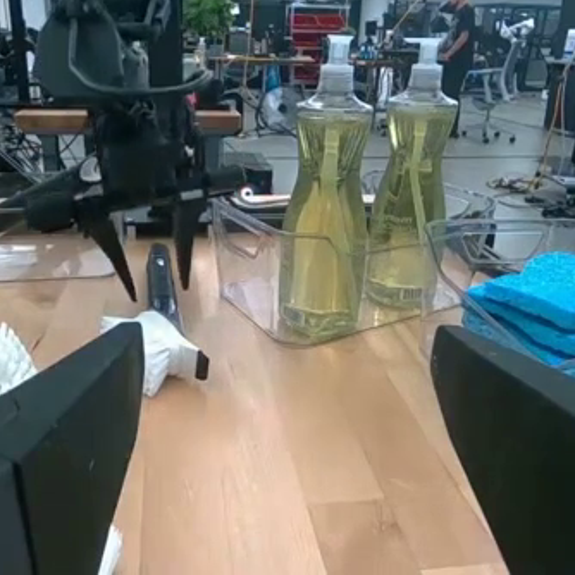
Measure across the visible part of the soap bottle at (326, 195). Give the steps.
Physical size ≈ 26.2 cm
Edge pixels: (315, 342), (340, 35)
Size in the image = √((340 − 315)² + (342 − 35)²) = 308 px
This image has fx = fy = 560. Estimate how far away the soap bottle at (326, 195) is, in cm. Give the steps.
Depth = focal length × physical size ÷ size in the image = 560 × 26.2 ÷ 308 = 47.6 cm
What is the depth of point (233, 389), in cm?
44.0
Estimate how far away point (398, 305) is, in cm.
55.0
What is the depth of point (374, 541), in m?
0.31
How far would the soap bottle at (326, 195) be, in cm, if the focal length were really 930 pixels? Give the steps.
Depth = focal length × physical size ÷ size in the image = 930 × 26.2 ÷ 308 = 79.1 cm
